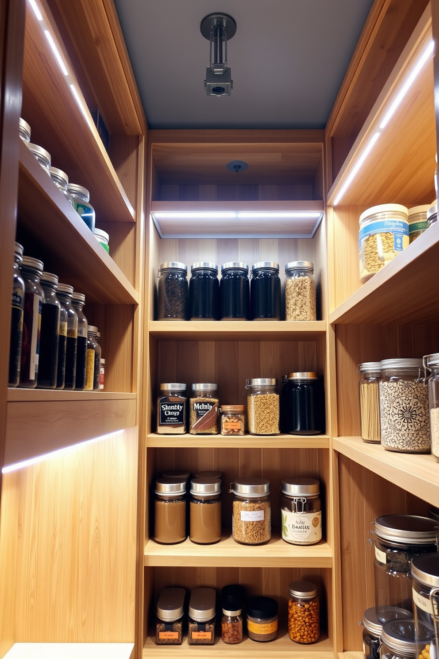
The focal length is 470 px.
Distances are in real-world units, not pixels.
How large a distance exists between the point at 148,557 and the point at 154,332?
0.73 meters

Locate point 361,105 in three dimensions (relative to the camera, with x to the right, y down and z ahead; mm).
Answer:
(447, -705, 1487)

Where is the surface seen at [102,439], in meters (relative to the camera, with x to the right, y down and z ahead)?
(-0.37, 0.35, 1.51)

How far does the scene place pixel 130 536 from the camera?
4.85 ft

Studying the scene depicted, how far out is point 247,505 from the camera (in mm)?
1582

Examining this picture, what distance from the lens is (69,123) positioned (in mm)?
1138

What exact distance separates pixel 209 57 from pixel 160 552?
1.49 metres

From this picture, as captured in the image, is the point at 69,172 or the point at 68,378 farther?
the point at 69,172

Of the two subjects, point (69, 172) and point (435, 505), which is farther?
point (69, 172)

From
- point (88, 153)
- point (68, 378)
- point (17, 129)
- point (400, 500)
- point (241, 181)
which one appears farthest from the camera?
point (241, 181)

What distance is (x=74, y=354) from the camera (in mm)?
1028

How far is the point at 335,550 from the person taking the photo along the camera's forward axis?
4.88 ft

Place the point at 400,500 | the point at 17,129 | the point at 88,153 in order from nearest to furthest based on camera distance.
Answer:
1. the point at 17,129
2. the point at 88,153
3. the point at 400,500

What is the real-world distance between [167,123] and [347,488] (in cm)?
140

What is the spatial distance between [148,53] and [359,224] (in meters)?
0.80

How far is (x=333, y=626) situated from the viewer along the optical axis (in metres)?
1.51

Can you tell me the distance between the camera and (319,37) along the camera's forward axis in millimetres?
1290

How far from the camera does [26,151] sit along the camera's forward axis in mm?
683

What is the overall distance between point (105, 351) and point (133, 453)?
343 mm

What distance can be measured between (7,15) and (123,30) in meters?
0.74

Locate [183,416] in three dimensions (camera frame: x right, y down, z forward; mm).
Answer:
(-124, 304, 1642)

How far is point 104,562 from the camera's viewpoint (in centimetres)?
147

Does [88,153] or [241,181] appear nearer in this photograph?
[88,153]
